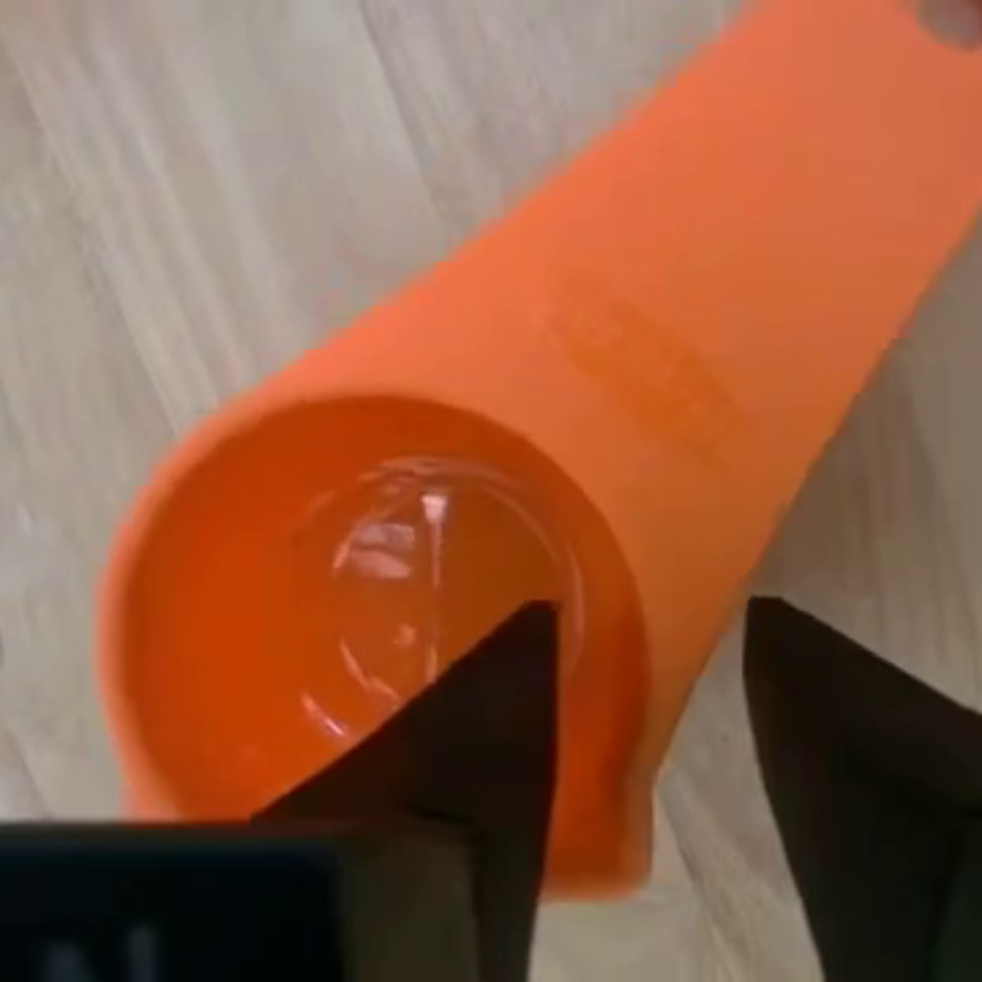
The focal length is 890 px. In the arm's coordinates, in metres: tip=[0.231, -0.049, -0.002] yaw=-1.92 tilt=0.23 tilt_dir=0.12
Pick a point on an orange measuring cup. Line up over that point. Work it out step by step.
Orange measuring cup: pixel (328, 530)
Where the gripper would land: (657, 634)
Error right in the image ≈ -0.042 m
Error up in the image ≈ 0.016 m
Image right, in the arm's axes = (cos(yaw), sin(yaw)) = (cos(-1.92), sin(-1.92)) = (-0.342, -0.940)
Image up, in the arm's axes = (-sin(yaw), cos(yaw)) = (0.940, -0.342)
Move = error right * image right + error up * image up = -0.042 * (-0.342, -0.940) + 0.016 * (0.940, -0.342) = (0.029, 0.034) m
Goal = tip + move = (0.231, -0.049) + (0.029, 0.034) = (0.260, -0.015) m
Length of the move = sqrt(0.029^2 + 0.034^2) = 0.045 m
Lined up already (within 0.02 m)? 0.045 >= 0.02, so no
